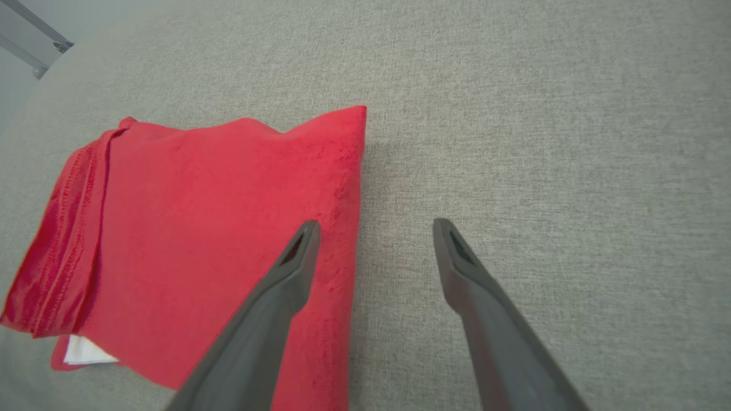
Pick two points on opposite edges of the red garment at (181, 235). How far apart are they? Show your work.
True size ~ 13.6 cm
Edges: (172, 387), (188, 130)
Size in the image = sqrt((188 - 172)**2 + (387 - 130)**2) = 257 px
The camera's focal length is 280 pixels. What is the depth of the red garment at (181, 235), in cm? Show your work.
Depth = focal length * true size / size in the image = 280 * 13.6 / 257 = 14.8 cm
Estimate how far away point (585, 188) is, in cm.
13.4
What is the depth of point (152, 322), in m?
0.15
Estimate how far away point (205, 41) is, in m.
0.28
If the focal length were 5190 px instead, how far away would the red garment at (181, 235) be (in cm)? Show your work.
Depth = focal length * true size / size in the image = 5190 * 13.6 / 257 = 274.6 cm
